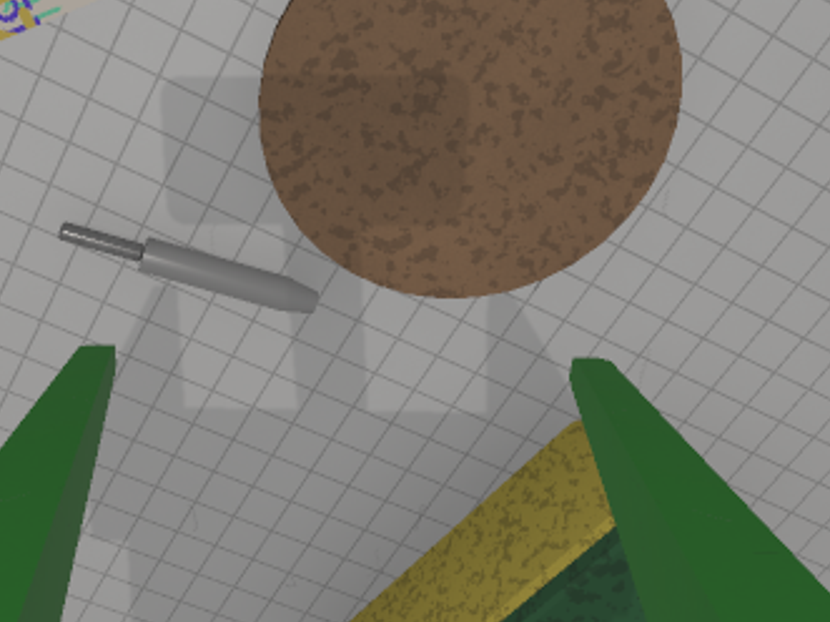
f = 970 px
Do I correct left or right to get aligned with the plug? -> Left
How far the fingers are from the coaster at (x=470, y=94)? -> Roughly 7.5cm
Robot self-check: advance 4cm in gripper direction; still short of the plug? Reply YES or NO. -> YES
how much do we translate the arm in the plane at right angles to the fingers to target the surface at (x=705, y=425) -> 9.3cm right, then 7.1cm down
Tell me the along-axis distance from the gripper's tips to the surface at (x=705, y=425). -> Roughly 7.0cm
